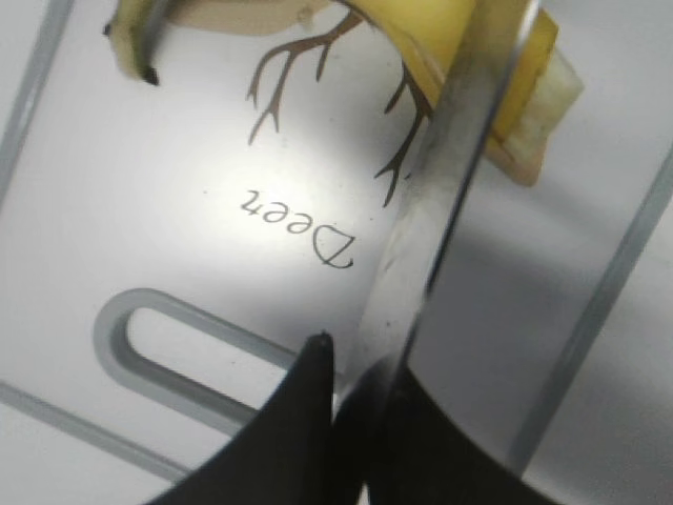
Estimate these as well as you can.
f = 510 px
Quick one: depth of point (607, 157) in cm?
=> 18.8
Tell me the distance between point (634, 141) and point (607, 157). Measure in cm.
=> 1.1
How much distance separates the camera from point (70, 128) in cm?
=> 20.0
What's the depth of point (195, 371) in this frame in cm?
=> 21.2
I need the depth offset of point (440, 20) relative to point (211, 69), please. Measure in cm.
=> -4.0
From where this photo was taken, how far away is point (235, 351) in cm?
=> 21.0
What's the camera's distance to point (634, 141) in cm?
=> 18.7
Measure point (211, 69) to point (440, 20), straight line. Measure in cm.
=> 8.7
